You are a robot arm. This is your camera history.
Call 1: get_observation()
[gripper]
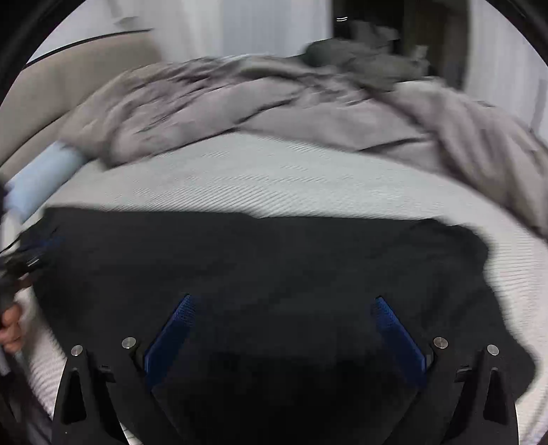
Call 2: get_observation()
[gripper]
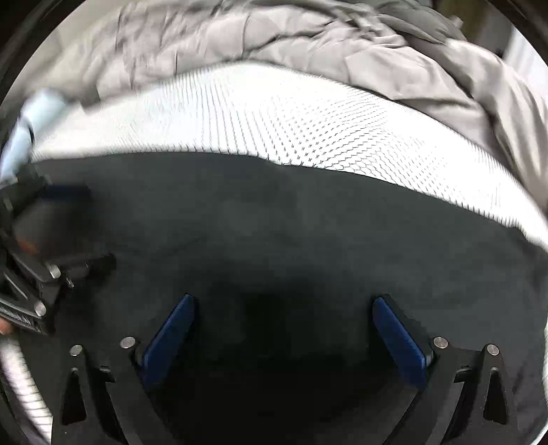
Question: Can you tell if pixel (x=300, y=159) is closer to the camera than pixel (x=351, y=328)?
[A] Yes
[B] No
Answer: B

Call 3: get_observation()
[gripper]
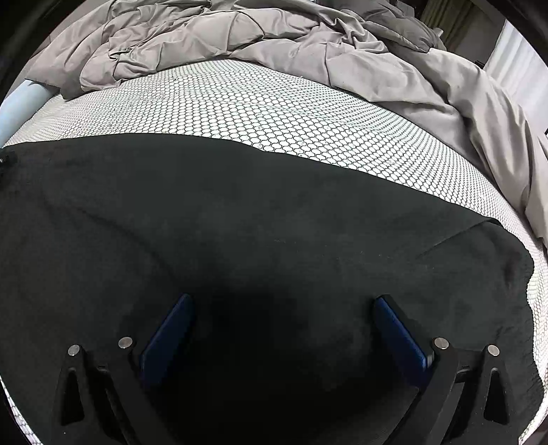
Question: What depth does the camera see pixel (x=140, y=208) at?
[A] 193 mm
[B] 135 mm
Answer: B

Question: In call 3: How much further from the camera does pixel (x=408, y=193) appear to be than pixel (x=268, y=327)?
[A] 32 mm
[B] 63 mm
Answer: B

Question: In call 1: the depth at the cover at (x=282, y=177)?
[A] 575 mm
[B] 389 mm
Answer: B

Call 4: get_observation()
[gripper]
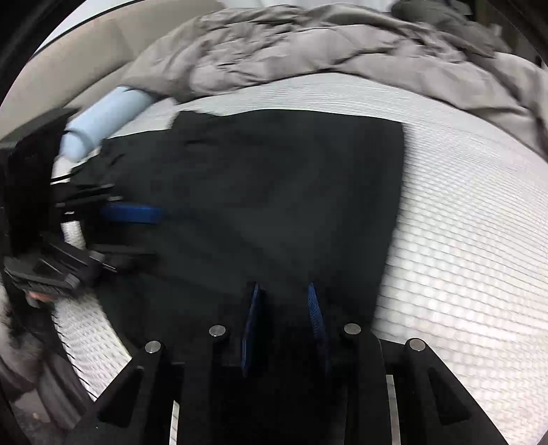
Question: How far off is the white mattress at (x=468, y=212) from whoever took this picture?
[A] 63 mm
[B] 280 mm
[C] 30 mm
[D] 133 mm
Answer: D

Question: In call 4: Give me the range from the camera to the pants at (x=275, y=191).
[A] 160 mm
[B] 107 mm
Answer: A

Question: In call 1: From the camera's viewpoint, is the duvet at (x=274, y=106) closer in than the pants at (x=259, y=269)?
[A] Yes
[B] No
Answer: B

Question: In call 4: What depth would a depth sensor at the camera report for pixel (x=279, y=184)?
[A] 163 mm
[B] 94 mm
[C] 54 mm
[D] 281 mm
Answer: A

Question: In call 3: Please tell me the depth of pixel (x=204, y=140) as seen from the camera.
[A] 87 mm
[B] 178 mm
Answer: B

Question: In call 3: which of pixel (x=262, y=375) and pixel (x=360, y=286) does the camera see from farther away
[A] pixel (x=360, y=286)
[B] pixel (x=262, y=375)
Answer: A

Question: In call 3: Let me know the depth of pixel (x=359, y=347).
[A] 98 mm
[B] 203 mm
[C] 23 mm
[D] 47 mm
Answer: A

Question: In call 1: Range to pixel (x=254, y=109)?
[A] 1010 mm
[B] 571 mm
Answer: B

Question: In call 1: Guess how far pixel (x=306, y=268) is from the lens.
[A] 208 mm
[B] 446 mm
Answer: A

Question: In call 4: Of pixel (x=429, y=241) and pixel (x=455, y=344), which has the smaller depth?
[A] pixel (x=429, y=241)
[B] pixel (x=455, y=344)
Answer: B

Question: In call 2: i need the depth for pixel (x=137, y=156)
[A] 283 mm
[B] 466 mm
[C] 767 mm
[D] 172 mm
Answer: D

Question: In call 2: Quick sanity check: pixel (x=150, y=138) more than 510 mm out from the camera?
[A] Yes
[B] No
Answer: B

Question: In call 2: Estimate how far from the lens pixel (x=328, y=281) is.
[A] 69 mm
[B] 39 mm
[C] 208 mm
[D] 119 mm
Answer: D

